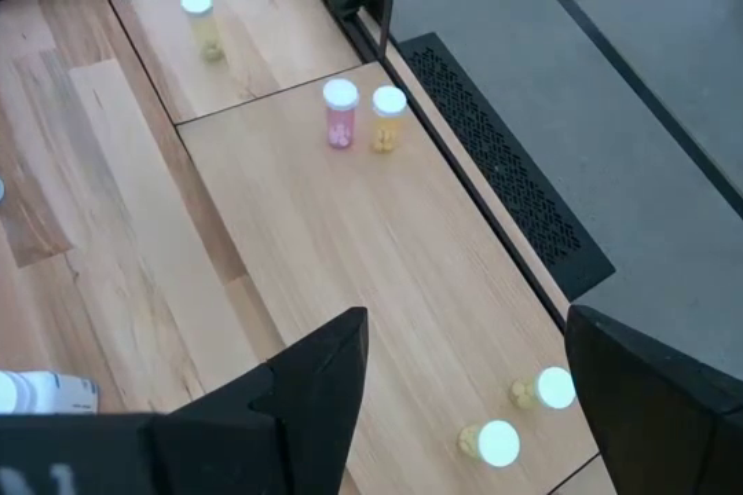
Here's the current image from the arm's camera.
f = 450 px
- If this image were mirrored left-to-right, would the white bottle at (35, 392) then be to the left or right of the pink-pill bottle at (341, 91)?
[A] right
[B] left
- A
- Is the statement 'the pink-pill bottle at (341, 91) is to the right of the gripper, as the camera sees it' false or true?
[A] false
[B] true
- A
